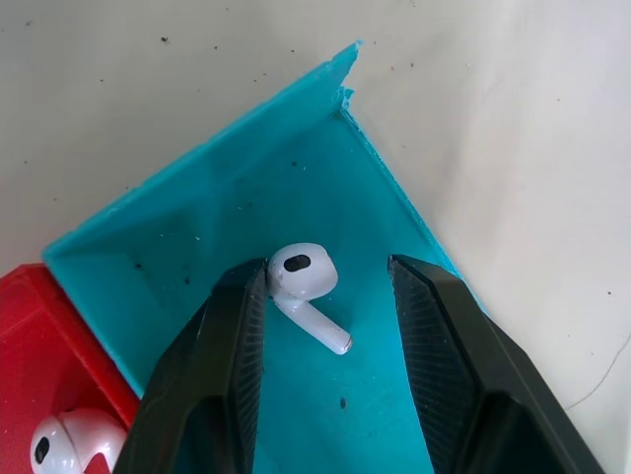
[request] What is the depth value of the spot at (421, 33)? Tell me briefly.
[reply] Around 13.2 centimetres.
[request] Does the gap between the lens and the spot at (510, 98) exceed 8 centimetres?
[reply] Yes
[request] Determine whether the spot at (311, 131) is located at a distance greater than 30 centimetres from the camera.
[reply] No
